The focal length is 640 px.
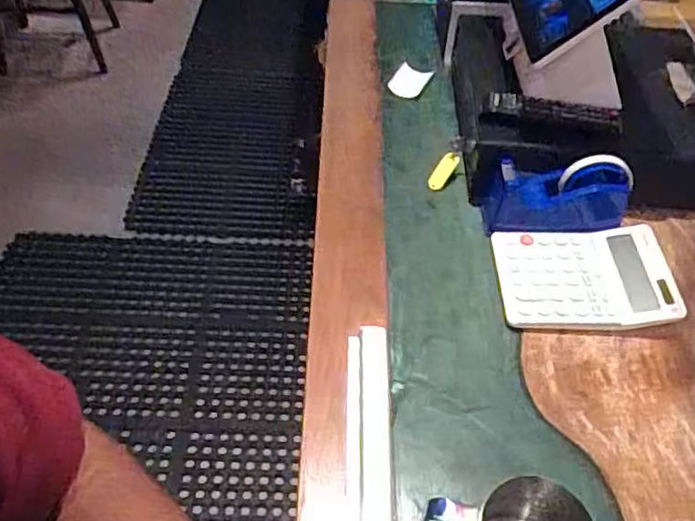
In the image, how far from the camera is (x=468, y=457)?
59.2 centimetres

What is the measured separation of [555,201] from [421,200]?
171 mm

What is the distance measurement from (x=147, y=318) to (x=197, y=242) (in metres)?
0.285

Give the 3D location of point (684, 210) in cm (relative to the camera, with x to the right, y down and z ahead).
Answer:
(42.5, -6.4, 80.0)

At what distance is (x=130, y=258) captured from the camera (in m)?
1.857

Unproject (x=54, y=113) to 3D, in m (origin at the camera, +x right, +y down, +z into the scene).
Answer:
(-1.012, -0.509, 2.207)

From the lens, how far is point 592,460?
0.589m

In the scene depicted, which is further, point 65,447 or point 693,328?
point 693,328

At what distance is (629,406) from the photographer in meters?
0.624

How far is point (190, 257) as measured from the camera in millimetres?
1885

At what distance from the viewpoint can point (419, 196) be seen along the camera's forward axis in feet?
2.724

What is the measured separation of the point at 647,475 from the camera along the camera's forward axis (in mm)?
578

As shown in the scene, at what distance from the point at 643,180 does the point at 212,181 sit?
1630mm

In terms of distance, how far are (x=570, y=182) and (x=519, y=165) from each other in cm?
6.4

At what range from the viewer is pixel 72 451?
37.4 centimetres

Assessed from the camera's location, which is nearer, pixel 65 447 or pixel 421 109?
pixel 65 447

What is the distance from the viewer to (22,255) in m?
1.815

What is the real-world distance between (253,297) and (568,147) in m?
1.227

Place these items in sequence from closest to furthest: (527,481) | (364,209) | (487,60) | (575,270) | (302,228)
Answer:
(527,481) → (575,270) → (364,209) → (487,60) → (302,228)

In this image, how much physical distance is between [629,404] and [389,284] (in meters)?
0.279

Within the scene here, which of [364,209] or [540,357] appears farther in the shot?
[364,209]

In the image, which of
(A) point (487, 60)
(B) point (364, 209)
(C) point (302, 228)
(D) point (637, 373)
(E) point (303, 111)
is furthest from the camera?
(E) point (303, 111)

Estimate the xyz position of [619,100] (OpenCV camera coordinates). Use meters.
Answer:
(0.332, -0.196, 0.776)
